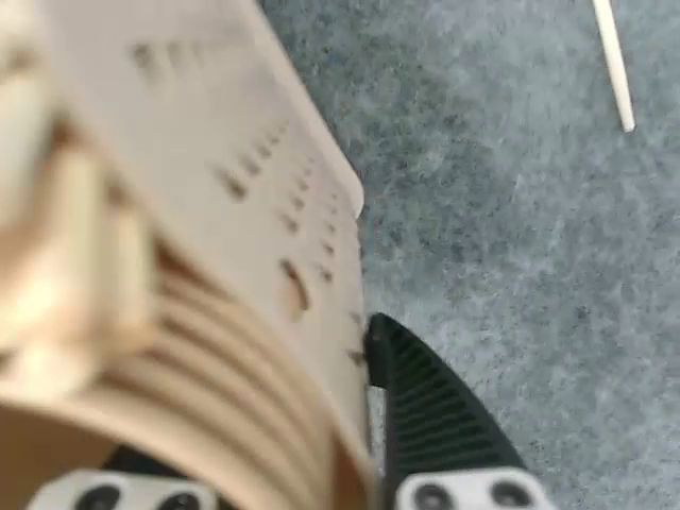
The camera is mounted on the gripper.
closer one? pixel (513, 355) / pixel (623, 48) pixel (623, 48)
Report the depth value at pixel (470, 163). 22.2 cm
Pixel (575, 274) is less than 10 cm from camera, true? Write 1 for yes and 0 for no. 0
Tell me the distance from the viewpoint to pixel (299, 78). 20.8 cm
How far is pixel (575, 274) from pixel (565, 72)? 9.5 cm
